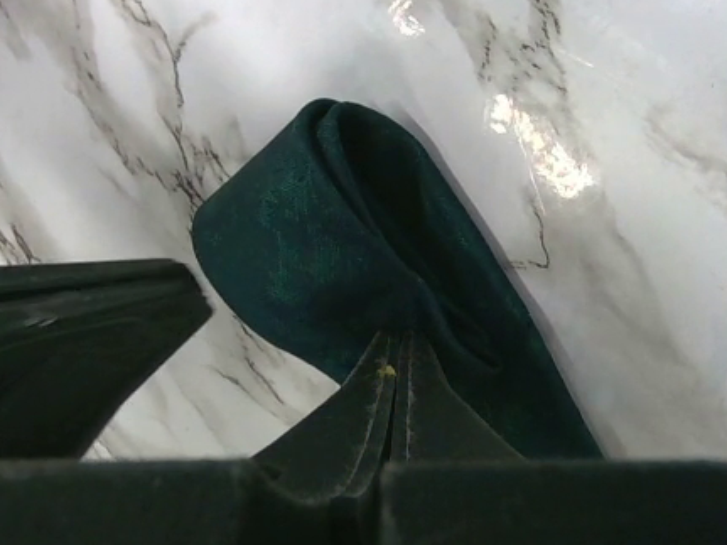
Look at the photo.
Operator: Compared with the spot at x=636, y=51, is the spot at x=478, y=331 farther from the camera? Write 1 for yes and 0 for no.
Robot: 1
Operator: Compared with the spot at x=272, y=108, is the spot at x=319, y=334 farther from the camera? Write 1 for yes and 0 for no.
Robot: 0
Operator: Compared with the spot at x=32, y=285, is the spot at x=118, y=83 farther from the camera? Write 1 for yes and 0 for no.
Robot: 1
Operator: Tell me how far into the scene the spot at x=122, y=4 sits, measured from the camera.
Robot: 7.2 in
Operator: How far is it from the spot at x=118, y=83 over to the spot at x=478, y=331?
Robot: 4.9 in
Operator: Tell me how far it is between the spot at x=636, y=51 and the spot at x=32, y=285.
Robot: 4.8 in
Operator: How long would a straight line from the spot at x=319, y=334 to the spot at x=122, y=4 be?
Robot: 4.3 in
